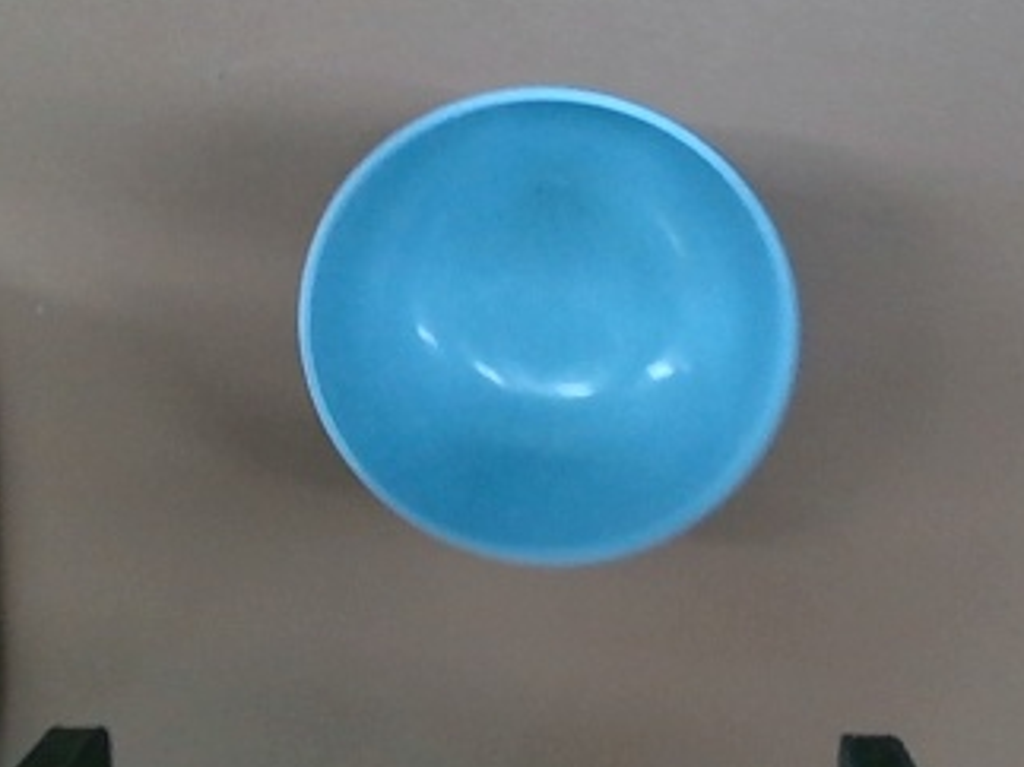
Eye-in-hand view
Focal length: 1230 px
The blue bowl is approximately 13.5 centimetres in width.
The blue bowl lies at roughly 38.0 centimetres from the camera.
